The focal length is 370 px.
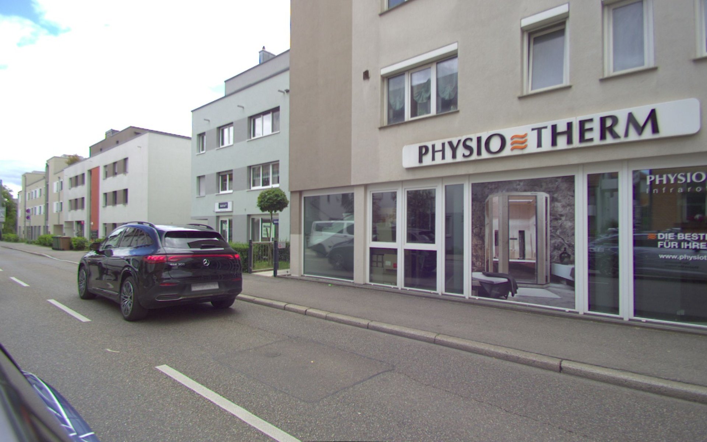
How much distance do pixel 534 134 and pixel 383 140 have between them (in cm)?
342

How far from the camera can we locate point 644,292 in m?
5.65

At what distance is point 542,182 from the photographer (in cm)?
674

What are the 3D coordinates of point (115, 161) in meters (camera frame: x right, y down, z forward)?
(-22.38, -5.42, 35.43)

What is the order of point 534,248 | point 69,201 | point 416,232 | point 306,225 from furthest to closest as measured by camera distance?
point 69,201, point 306,225, point 416,232, point 534,248

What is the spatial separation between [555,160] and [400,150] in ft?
10.8

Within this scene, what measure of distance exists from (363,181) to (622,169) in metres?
5.26

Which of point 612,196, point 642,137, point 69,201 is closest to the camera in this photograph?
point 642,137

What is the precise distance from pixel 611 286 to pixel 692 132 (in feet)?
8.12

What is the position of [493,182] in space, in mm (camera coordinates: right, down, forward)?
(2914, -723, 7331)

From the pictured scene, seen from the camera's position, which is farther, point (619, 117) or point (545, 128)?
point (545, 128)

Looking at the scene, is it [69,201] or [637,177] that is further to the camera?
[69,201]

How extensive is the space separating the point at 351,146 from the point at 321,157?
1127 millimetres

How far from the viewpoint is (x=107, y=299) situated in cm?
762

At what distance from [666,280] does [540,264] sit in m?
1.77

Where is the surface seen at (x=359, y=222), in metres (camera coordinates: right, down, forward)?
(0.31, 0.07, 9.46)

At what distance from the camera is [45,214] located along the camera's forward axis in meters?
58.4

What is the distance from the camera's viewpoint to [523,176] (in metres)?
6.99

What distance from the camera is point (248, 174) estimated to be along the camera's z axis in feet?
67.8

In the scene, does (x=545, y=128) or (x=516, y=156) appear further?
(x=516, y=156)

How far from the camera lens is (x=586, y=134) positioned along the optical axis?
6.16 m

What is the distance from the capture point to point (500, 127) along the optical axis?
711 cm

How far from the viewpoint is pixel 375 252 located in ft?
31.0
